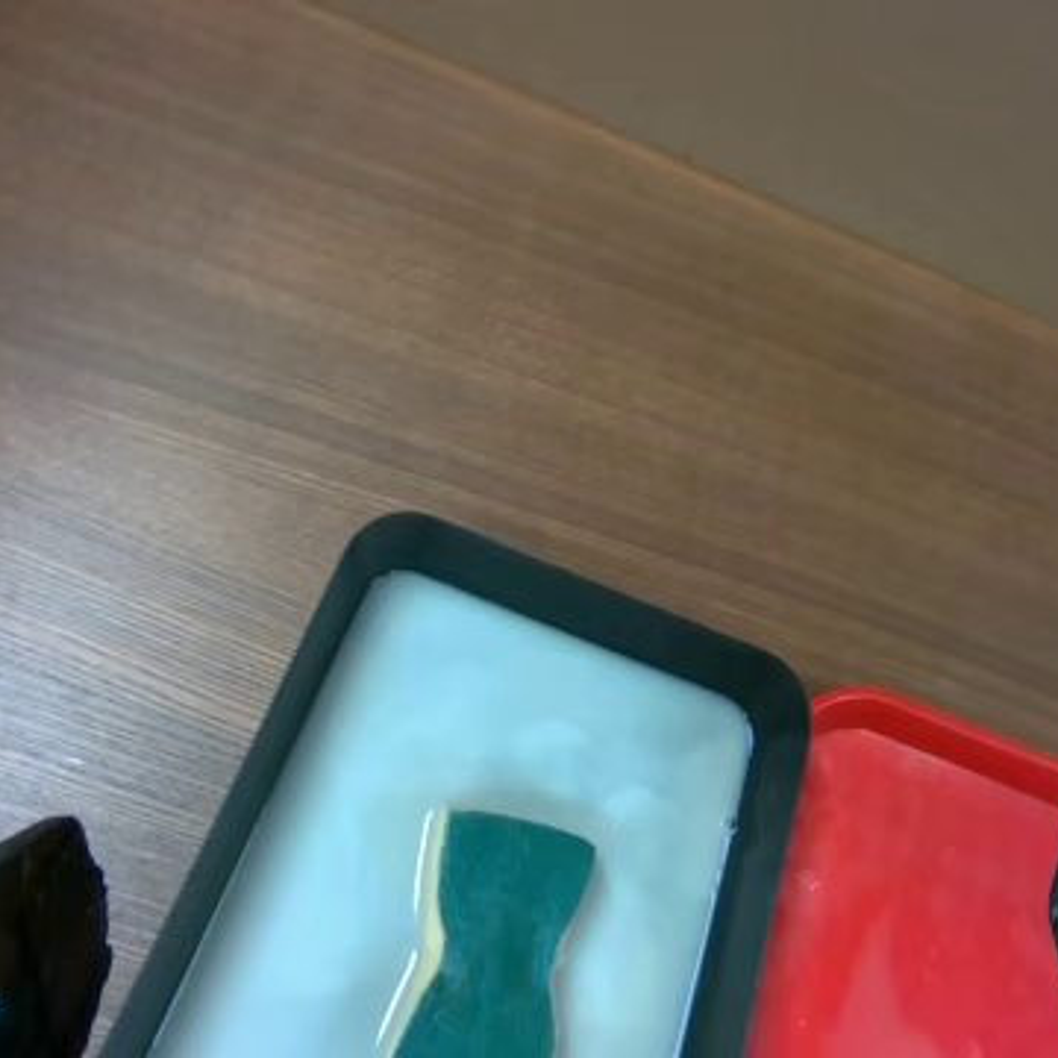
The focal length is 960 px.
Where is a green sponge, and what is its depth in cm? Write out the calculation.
Pixel: (504, 865)
Opposite edges: (423, 931), (557, 953)
Apparent span = sqrt((557 - 423)**2 + (953 - 931)**2) = 136 px
True span ~ 4.6 cm
Distance = focal length * true span / apparent span = 960 * 4.6 / 136 = 32.5 cm
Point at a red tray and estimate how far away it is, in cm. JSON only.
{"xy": [915, 971], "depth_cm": 36.8}
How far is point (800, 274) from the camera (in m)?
0.520
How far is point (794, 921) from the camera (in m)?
0.367
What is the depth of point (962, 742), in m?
0.405
